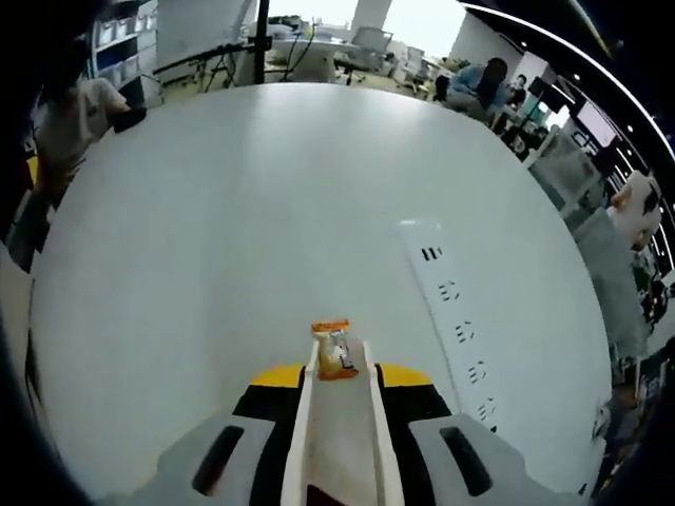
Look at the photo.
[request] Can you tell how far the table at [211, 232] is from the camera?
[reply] Approximately 177 millimetres.
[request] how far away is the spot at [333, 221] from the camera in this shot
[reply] Somewhere near 208 millimetres.
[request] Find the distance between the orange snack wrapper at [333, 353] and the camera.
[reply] 141 millimetres.
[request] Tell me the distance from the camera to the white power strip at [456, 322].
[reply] Roughly 181 millimetres.
